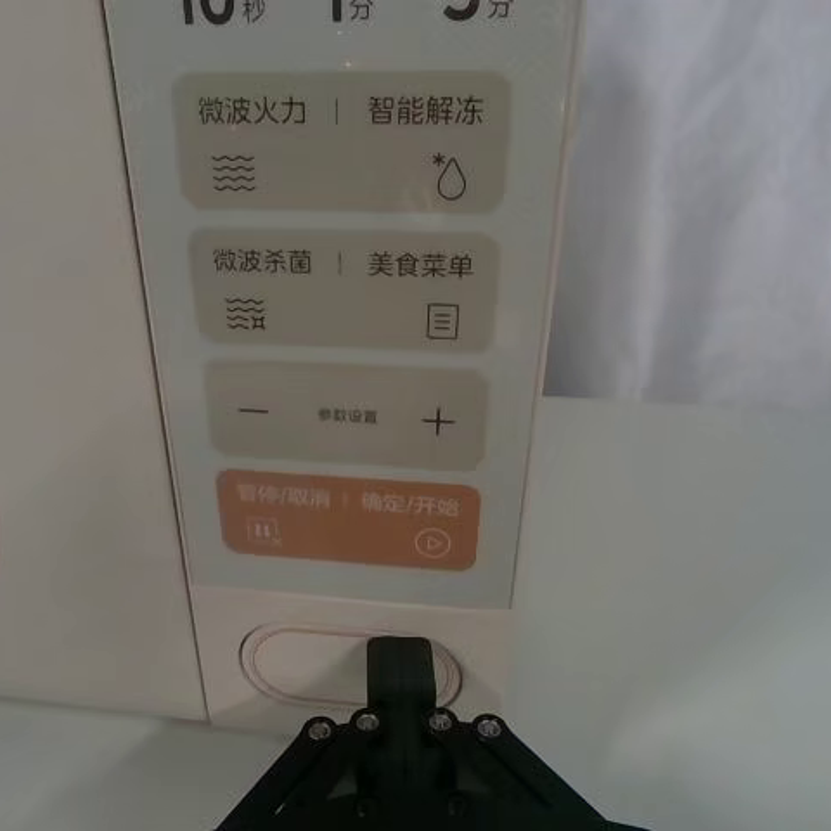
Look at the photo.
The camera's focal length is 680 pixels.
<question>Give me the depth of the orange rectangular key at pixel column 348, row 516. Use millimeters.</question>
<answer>154</answer>
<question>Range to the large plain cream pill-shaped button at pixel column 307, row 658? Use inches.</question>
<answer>6.9</answer>
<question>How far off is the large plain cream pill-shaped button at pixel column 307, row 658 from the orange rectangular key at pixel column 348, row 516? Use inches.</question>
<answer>1.9</answer>
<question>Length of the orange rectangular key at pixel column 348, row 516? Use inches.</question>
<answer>2.4</answer>
